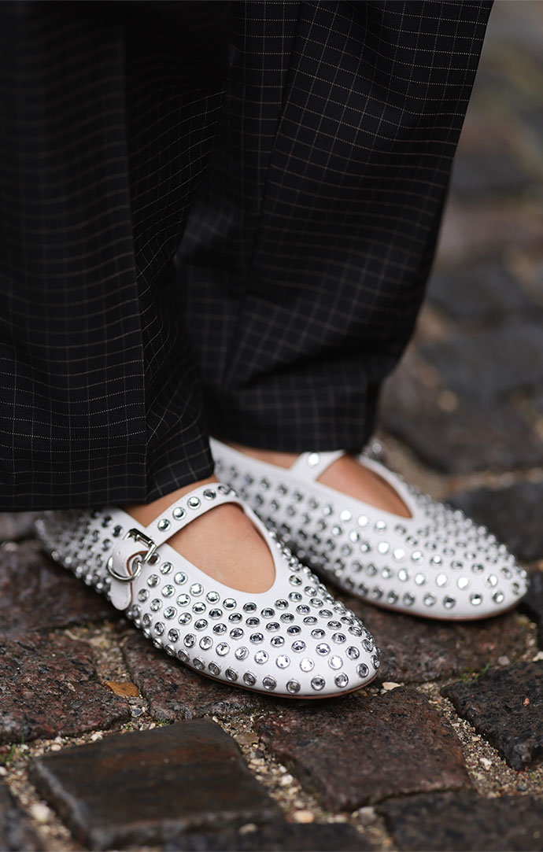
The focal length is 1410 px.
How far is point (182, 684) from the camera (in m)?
0.74
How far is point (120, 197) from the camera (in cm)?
67.3
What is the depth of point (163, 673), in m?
0.75
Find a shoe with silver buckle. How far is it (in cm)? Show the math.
Pixel: (212, 609)
Opposite edges: (41, 517), (373, 676)
Size in the image = √((373 - 41)² + (676 - 517)²) = 368 px
Real size ≈ 19.2 cm
Distance = focal length · real size / size in the image = 1410 · 19.2 / 368 = 73.6 cm
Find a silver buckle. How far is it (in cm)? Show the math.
Pixel: (136, 558)
Opposite edges: (116, 579), (147, 535)
Size in the image = √((147 - 116)² + (579 - 535)²) = 54 px
Real size ≈ 2.9 cm
Distance = focal length · real size / size in the image = 1410 · 2.9 / 54 = 75.7 cm
